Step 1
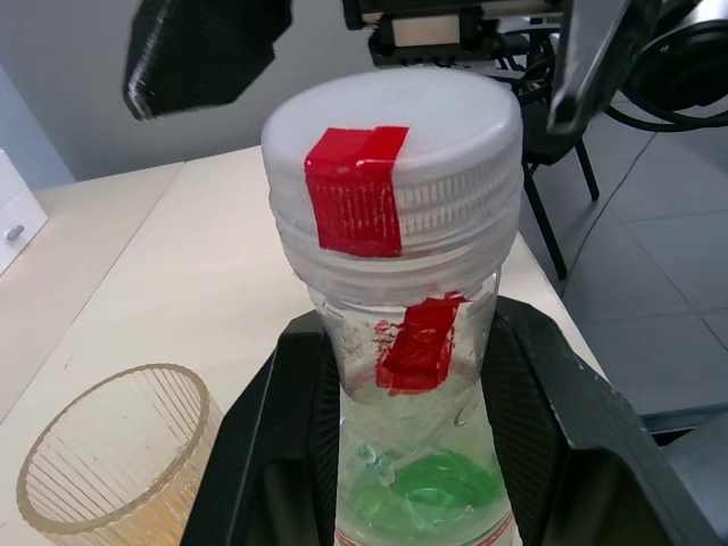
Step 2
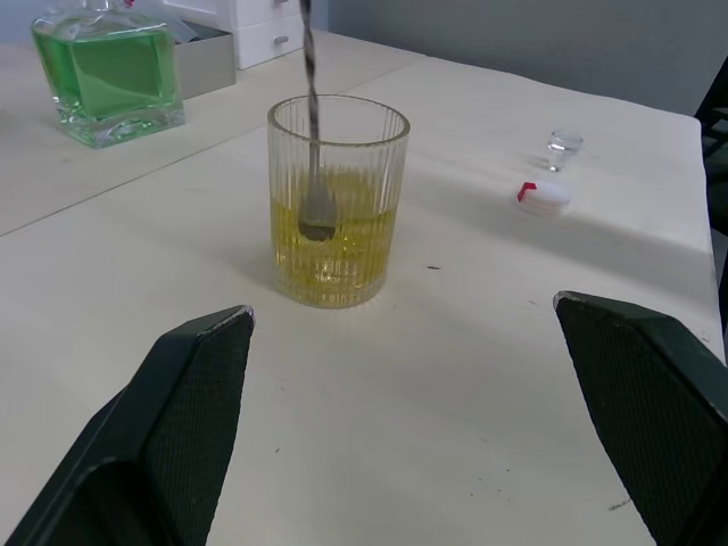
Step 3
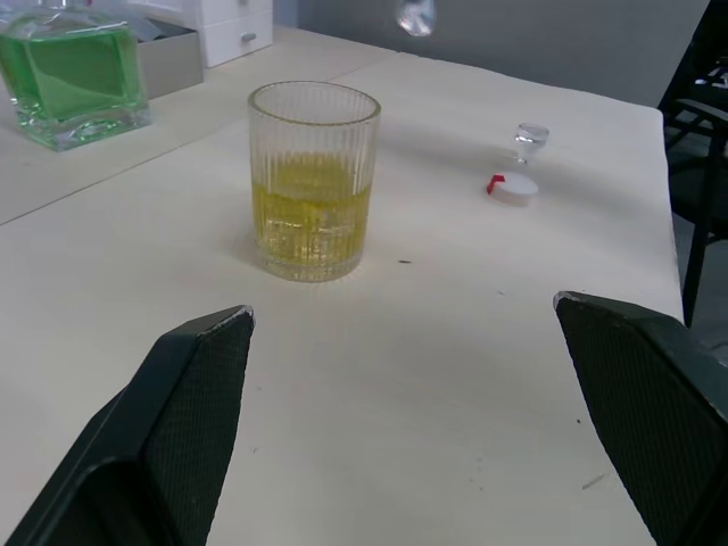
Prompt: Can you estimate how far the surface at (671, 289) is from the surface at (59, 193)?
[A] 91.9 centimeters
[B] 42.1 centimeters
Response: B

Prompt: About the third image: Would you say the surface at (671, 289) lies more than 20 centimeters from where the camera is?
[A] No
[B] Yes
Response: B

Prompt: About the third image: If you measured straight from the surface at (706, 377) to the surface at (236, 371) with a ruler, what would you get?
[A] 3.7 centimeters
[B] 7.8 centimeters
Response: B

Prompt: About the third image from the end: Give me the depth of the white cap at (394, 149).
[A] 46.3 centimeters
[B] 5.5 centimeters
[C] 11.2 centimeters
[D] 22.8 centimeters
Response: B

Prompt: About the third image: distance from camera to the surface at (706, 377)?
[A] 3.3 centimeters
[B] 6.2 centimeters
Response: B

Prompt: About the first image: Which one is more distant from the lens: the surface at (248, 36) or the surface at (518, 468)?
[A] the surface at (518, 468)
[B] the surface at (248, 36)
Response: B

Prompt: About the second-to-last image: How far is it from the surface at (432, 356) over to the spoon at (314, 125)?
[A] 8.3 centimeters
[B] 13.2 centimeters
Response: B

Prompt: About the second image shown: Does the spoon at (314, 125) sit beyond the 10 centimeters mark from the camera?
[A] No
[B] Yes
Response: B

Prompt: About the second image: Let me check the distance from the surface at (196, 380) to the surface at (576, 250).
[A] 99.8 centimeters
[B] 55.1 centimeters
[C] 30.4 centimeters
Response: C

